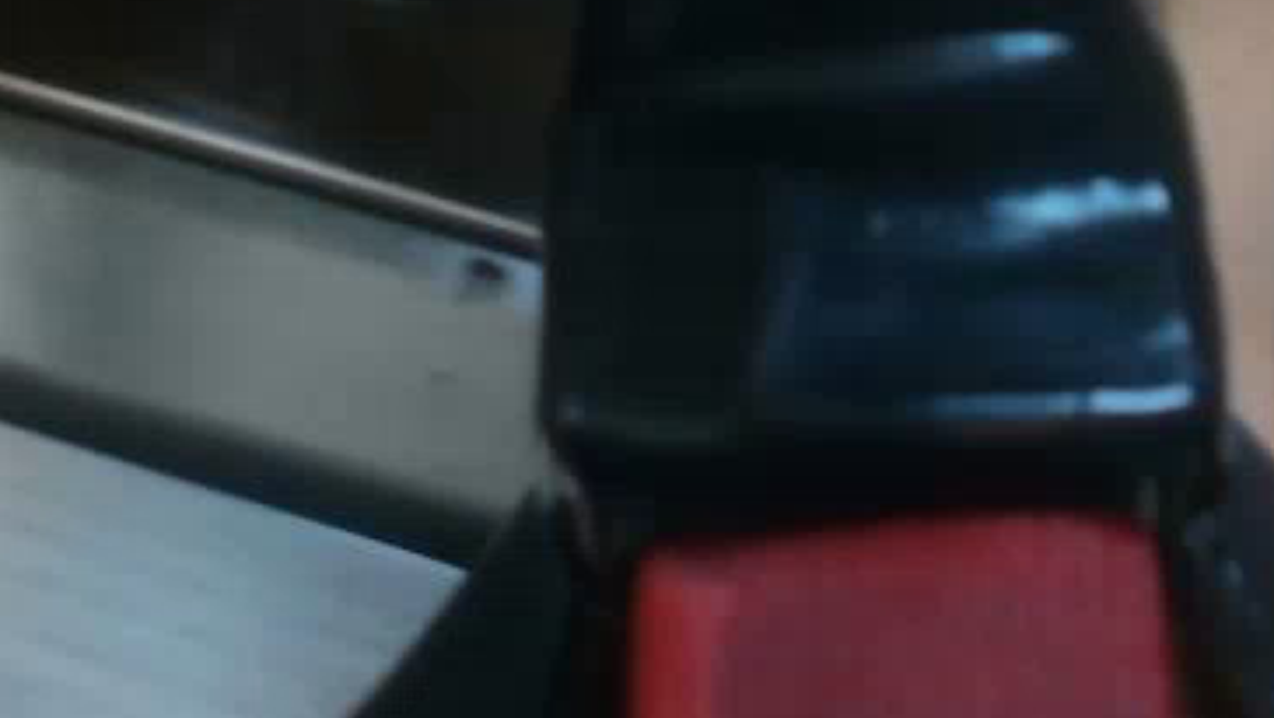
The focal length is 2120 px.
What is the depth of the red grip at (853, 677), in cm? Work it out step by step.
True size ≈ 2.1 cm
Opposite edges: (631, 677), (1174, 677)
Size in the image = 1174 - 631 = 543 px
Distance = focal length × true size / size in the image = 2120 × 2.1 / 543 = 8.2 cm
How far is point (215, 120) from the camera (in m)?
0.202
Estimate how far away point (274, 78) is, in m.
0.204
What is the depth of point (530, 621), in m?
0.082
